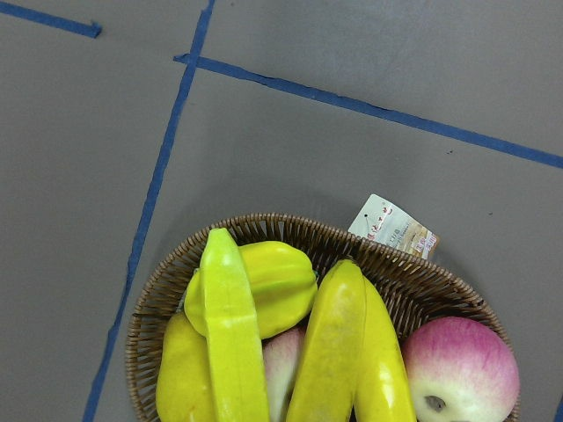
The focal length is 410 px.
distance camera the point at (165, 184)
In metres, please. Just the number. 0.365
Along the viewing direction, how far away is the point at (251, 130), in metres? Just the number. 0.363
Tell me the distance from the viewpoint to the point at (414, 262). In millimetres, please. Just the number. 314
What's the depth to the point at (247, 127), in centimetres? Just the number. 36.3
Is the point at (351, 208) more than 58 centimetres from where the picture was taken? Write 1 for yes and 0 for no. 0
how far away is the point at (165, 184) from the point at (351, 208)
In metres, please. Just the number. 0.167
